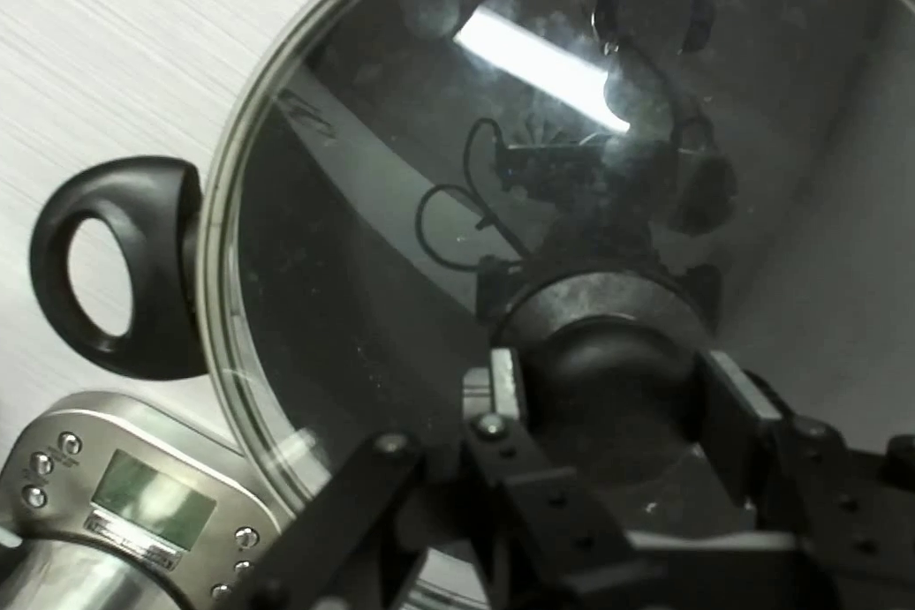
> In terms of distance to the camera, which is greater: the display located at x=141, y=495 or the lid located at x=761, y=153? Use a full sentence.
Measured from the camera, the farther of the display located at x=141, y=495 and the lid located at x=761, y=153 is the display.
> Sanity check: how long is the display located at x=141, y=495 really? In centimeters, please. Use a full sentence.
Taking its longest dimension, the display located at x=141, y=495 measures about 6.1 centimeters.
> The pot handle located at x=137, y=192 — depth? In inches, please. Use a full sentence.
Looking through the camera, the pot handle located at x=137, y=192 is about 8.5 inches away.
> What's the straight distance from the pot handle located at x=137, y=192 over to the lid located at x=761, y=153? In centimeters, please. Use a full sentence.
The distance separating the pot handle located at x=137, y=192 and the lid located at x=761, y=153 is roughly 19.8 centimeters.
